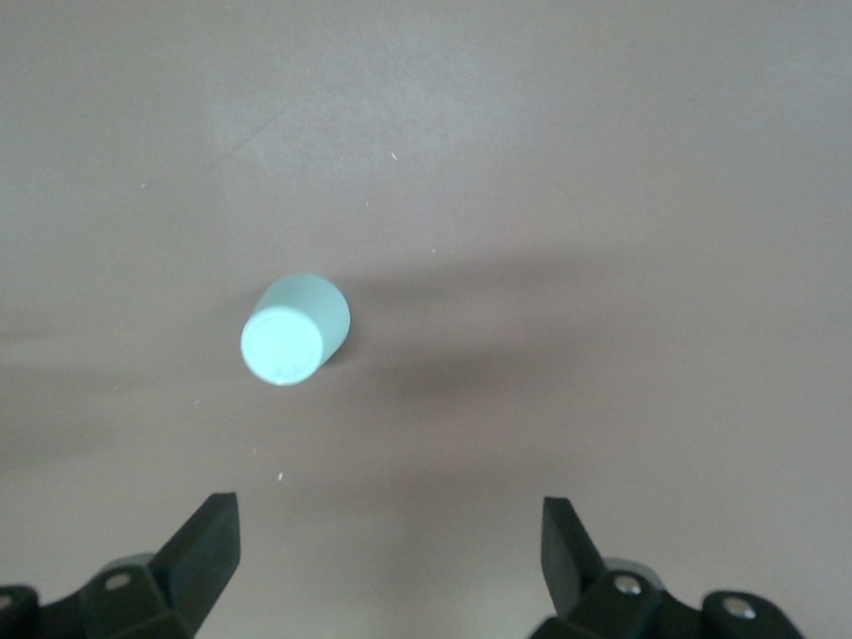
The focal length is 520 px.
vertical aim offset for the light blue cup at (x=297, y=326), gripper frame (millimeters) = 35 up
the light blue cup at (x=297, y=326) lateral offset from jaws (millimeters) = 76 to the left
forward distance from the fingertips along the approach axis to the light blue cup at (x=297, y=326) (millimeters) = 189
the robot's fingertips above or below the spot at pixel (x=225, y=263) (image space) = below
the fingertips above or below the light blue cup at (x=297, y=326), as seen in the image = below
